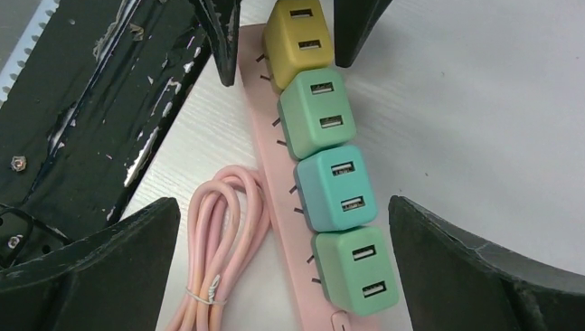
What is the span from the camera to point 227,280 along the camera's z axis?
10.07 inches

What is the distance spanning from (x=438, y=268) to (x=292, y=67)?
0.427ft

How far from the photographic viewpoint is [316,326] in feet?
0.74

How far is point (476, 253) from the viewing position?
0.09 meters

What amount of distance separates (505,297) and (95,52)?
0.29m

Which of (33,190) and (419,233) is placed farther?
(33,190)

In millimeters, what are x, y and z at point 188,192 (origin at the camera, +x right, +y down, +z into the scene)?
(-72, 18, 270)

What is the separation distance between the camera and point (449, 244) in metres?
0.10

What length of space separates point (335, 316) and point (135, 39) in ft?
0.76

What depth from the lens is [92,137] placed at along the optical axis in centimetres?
27.5

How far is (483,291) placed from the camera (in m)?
0.08

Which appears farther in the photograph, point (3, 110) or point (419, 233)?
point (3, 110)

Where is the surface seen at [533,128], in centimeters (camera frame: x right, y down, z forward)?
(16.1, -2.5, 26.3)

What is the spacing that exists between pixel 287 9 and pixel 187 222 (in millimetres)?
147

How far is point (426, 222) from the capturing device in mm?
112

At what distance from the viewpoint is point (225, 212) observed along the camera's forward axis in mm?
268

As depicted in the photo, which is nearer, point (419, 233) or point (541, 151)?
point (419, 233)

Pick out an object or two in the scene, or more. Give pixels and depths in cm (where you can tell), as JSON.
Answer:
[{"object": "coiled pink cable", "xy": [216, 240]}, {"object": "pink socket strip", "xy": [266, 122], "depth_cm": 23.4}]
